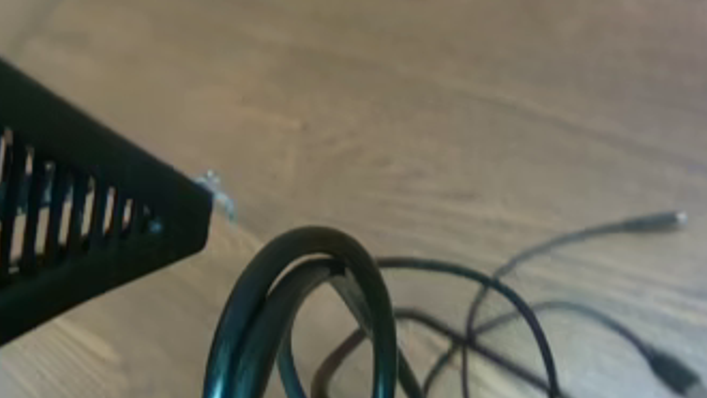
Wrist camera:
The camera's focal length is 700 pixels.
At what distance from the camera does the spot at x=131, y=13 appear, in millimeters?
854 mm, roughly.
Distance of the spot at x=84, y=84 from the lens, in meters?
Around 0.819 m.
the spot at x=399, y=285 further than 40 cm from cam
yes
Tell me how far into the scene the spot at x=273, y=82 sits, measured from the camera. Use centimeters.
Somewhere near 72.9 cm.
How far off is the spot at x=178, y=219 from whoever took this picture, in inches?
Its depth is about 6.1 in.
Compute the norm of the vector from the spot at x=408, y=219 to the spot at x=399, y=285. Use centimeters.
Around 6.0 cm, point to point.
